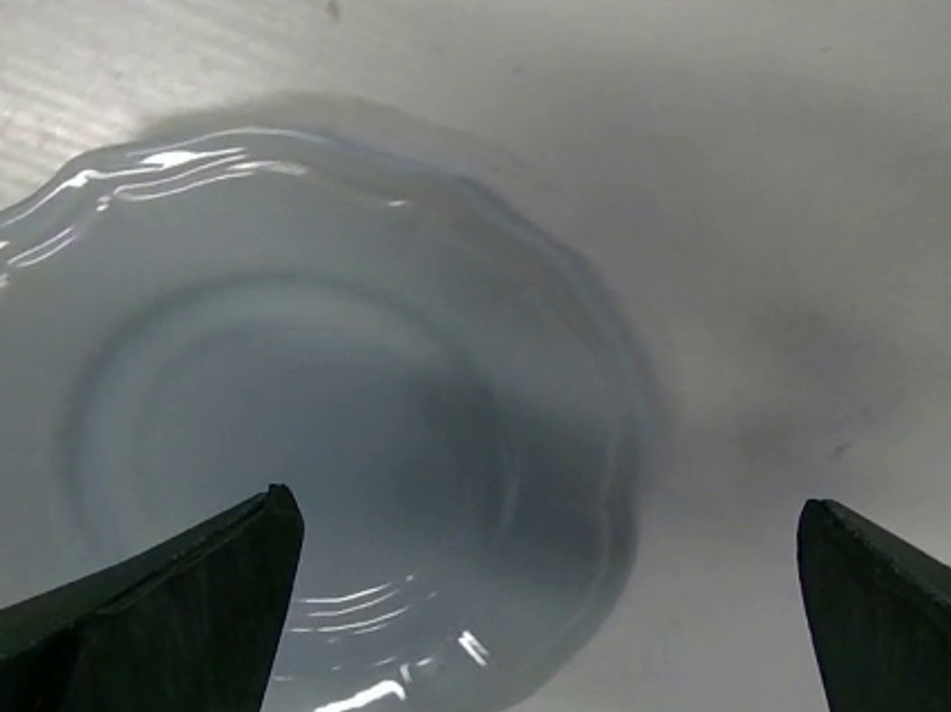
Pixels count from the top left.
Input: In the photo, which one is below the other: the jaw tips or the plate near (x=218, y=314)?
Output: the jaw tips
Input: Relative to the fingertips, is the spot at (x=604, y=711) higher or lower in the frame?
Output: lower
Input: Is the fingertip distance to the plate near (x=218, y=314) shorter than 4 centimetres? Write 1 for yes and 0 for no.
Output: 0
